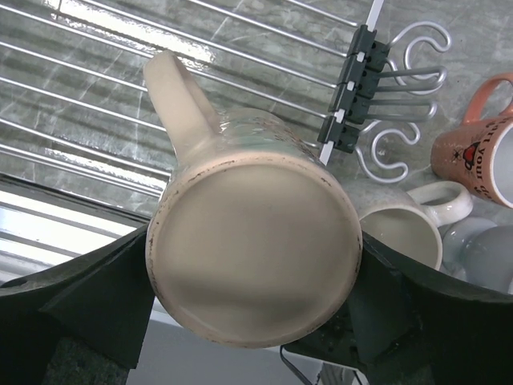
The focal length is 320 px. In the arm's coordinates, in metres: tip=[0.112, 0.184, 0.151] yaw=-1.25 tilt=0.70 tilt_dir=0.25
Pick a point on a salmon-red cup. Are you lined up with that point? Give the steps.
Salmon-red cup: at (474, 156)
Where the gripper would land if it went straight down: (251, 230)
Gap right in the image: about 0.162 m
Gap up in the image: about 0.028 m
Image right, in the arm's axes = (cos(yaw), sin(yaw)) = (cos(-1.25), sin(-1.25)) = (0.315, -0.949)
Image up, in the arm's axes = (-sin(yaw), cos(yaw)) = (0.949, 0.315)
Move = gap right * image right + gap up * image up = 0.162 * (0.315, -0.949) + 0.028 * (0.949, 0.315) = (0.078, -0.145) m
Target = tip + move = (0.112, 0.184) + (0.078, -0.145) = (0.190, 0.039) m
Length of the move = sqrt(0.078^2 + (-0.145)^2) = 0.165 m
Lined up (within 0.02 m)? 0.165 >= 0.02, so no
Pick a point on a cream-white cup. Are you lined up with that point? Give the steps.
Cream-white cup: at (405, 228)
Where the gripper would land if it went straight down: (251, 230)
Gap right in the image: about 0.116 m
Gap up in the image: about -0.027 m
Image right, in the arm's axes = (cos(yaw), sin(yaw)) = (cos(-1.25), sin(-1.25)) = (0.315, -0.949)
Image up, in the arm's axes = (-sin(yaw), cos(yaw)) = (0.949, 0.315)
Move = gap right * image right + gap up * image up = 0.116 * (0.315, -0.949) + (-0.027) * (0.949, 0.315) = (0.011, -0.119) m
Target = tip + move = (0.112, 0.184) + (0.011, -0.119) = (0.123, 0.065) m
Length of the move = sqrt(0.011^2 + (-0.119)^2) = 0.120 m
Lined up (within 0.02 m)? 0.120 >= 0.02, so no
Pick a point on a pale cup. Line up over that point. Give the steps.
Pale cup: at (485, 255)
Where the gripper would land if it went straight down: (251, 230)
Gap right in the image: about 0.191 m
Gap up in the image: about -0.054 m
Image right, in the arm's axes = (cos(yaw), sin(yaw)) = (cos(-1.25), sin(-1.25)) = (0.315, -0.949)
Image up, in the arm's axes = (-sin(yaw), cos(yaw)) = (0.949, 0.315)
Move = gap right * image right + gap up * image up = 0.191 * (0.315, -0.949) + (-0.054) * (0.949, 0.315) = (0.009, -0.198) m
Target = tip + move = (0.112, 0.184) + (0.009, -0.198) = (0.121, -0.014) m
Length of the move = sqrt(0.009^2 + (-0.198)^2) = 0.198 m
Already lined up (within 0.02 m)? 0.198 >= 0.02, so no
